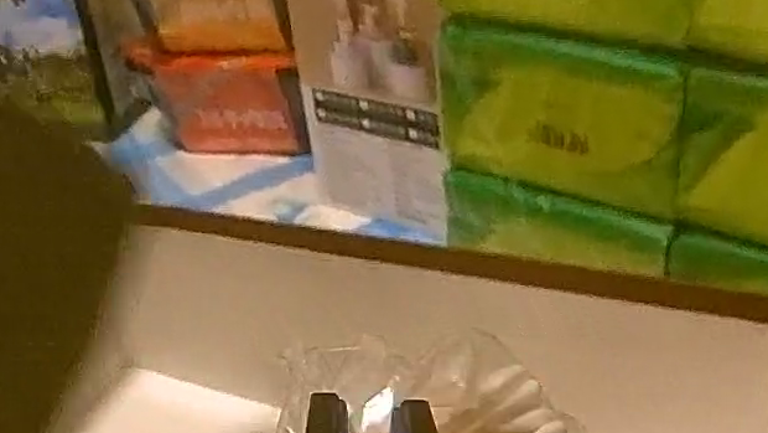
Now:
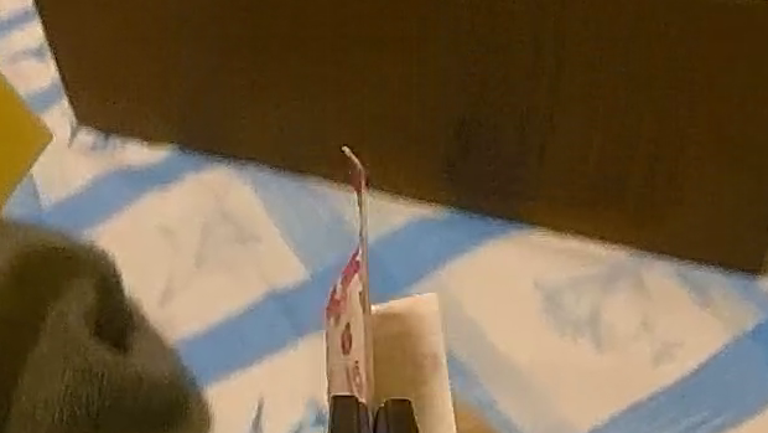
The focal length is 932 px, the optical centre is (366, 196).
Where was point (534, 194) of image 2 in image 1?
out of view
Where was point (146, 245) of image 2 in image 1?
out of view
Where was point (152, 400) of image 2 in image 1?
out of view
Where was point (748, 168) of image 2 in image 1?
out of view
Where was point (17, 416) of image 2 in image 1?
out of view
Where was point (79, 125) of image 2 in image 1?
out of view
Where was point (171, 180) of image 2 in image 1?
out of view
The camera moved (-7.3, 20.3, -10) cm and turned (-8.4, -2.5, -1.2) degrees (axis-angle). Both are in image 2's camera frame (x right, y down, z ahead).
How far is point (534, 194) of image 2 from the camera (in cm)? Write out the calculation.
Same point in image 1: out of view, so can't triangulate
Estimated depth ≈ 35.0 cm
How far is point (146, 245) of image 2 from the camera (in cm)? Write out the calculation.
Same point in image 1: out of view, so can't triangulate
Estimated depth ≈ 39.0 cm
